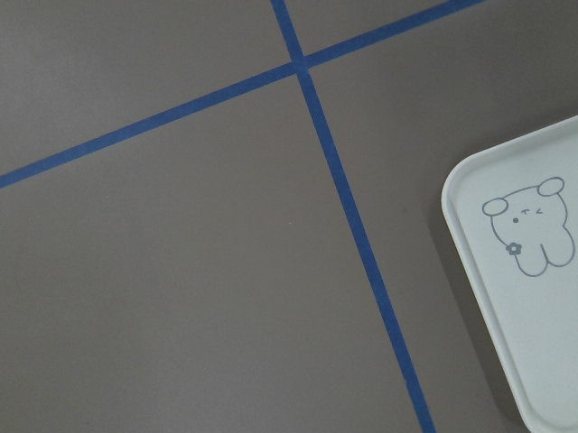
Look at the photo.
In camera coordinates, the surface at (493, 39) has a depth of 31 centimetres.
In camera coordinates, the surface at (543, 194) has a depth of 30 centimetres.
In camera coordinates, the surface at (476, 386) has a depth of 31 centimetres.
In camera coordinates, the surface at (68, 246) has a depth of 35 centimetres.
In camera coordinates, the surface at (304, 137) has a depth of 32 centimetres.
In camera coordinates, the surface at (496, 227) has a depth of 31 centimetres.
